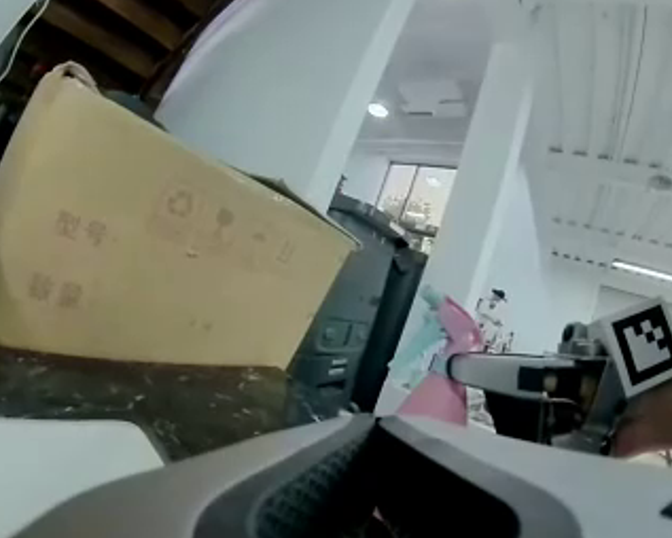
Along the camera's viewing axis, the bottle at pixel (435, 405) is 9.9in out.
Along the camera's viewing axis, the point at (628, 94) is 61.0in out.
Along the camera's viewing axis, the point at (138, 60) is 60.1in out.
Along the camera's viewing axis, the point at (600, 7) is 43.5in out.
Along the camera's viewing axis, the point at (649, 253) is 124.4in out.
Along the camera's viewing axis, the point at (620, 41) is 48.4in out.
